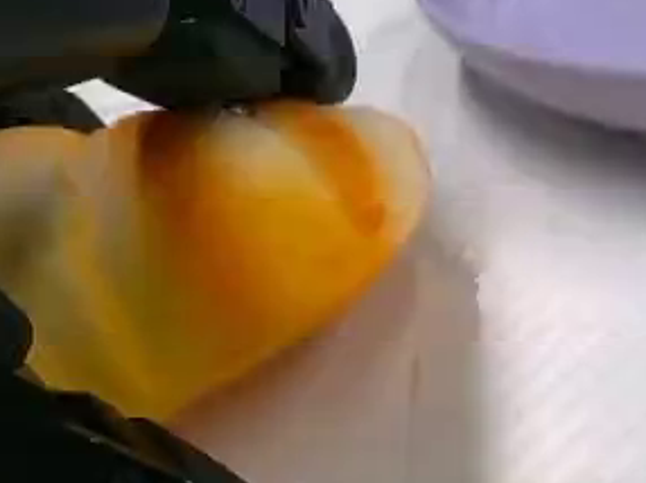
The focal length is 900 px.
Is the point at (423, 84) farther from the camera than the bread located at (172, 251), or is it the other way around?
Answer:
point at (423, 84)
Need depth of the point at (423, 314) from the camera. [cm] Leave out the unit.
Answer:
16.8
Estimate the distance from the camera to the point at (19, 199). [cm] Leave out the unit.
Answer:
12.5
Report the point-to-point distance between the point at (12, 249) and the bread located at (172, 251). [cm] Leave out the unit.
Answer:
2.3
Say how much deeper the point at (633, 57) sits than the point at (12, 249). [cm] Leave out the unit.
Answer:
9.0
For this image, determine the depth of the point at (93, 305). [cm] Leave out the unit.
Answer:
12.5
